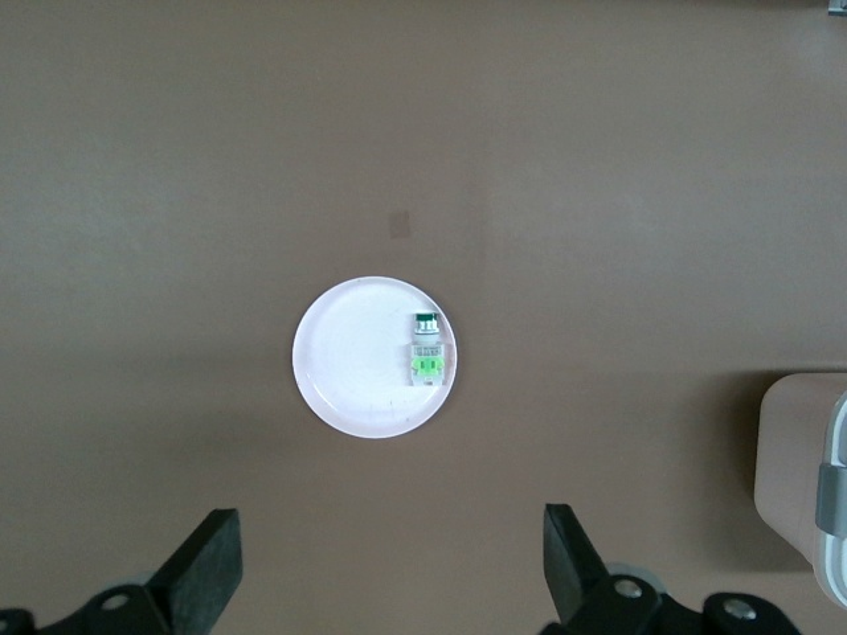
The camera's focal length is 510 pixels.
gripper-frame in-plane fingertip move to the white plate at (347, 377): 8.3 cm left, then 3.8 cm down
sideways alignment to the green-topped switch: 0.6 cm right
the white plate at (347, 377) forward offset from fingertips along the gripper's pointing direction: 42.8 cm
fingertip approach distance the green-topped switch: 40.5 cm
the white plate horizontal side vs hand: left
